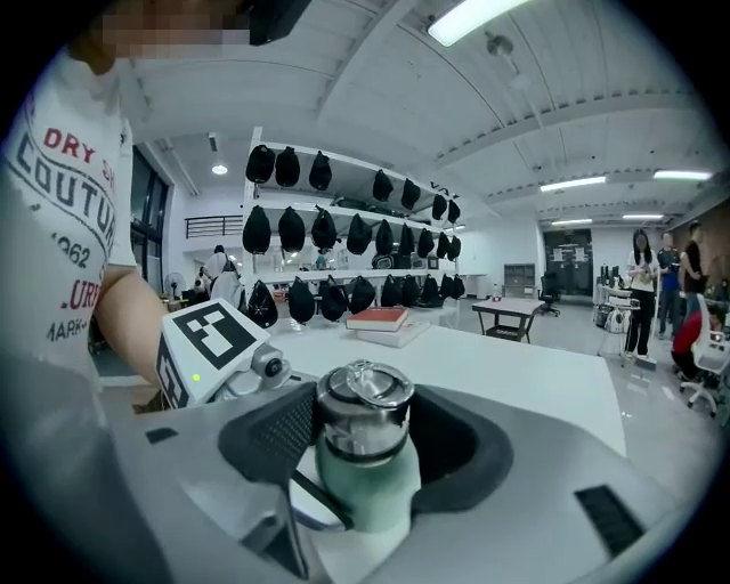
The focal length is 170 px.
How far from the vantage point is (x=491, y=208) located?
3384 mm

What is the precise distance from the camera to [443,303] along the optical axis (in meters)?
1.93

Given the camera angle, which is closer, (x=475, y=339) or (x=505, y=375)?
(x=505, y=375)

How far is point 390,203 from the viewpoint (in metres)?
1.66

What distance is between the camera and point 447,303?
192.6cm

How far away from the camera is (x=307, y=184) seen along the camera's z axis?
125.8cm

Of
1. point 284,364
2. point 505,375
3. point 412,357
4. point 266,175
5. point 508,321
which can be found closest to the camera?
point 284,364

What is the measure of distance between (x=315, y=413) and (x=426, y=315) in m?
1.67

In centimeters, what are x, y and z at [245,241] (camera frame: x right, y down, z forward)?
(-60.4, -28.7, 74.8)

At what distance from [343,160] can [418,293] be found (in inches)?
45.39

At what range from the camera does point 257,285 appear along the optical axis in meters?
0.81

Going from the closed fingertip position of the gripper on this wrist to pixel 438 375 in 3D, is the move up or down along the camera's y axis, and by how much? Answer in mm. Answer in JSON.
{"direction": "down", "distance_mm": 105}

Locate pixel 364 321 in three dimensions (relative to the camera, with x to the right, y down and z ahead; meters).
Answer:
(-0.003, 0.073, 0.536)

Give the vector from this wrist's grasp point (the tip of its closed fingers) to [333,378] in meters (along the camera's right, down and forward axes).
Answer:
(-0.012, -0.004, -0.007)

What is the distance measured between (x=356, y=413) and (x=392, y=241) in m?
1.26

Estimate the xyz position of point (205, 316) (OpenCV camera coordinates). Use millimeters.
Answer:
(-122, 14, 104)

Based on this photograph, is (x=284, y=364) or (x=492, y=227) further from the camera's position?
(x=492, y=227)

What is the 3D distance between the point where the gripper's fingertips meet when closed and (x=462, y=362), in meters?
0.35

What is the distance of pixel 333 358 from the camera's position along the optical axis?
43.1 centimetres

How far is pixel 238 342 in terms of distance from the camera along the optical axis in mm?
113

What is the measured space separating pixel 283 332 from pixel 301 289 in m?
0.27

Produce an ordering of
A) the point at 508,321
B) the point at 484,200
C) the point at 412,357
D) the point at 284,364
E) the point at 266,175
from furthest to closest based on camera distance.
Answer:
the point at 484,200
the point at 508,321
the point at 266,175
the point at 412,357
the point at 284,364

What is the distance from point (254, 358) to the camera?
115 millimetres

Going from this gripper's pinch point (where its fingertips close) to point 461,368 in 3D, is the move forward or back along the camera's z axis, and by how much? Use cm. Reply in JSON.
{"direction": "forward", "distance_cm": 22.2}

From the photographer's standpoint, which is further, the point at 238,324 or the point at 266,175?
the point at 266,175

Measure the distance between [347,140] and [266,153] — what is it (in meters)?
1.72

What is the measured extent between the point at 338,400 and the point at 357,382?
1.5 centimetres
